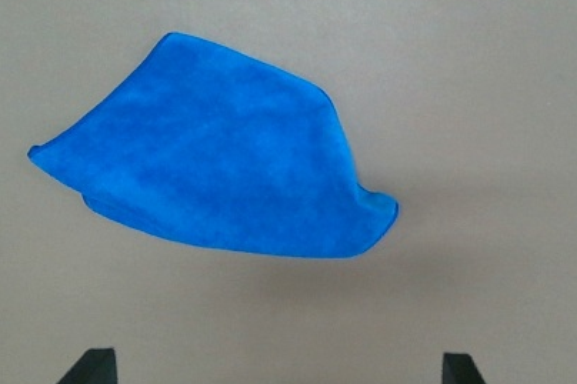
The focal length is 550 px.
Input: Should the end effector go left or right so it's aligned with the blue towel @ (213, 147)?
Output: left
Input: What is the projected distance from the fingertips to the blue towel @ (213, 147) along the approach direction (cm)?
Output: 40.1
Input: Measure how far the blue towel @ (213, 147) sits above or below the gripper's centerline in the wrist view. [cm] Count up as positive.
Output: 3.0
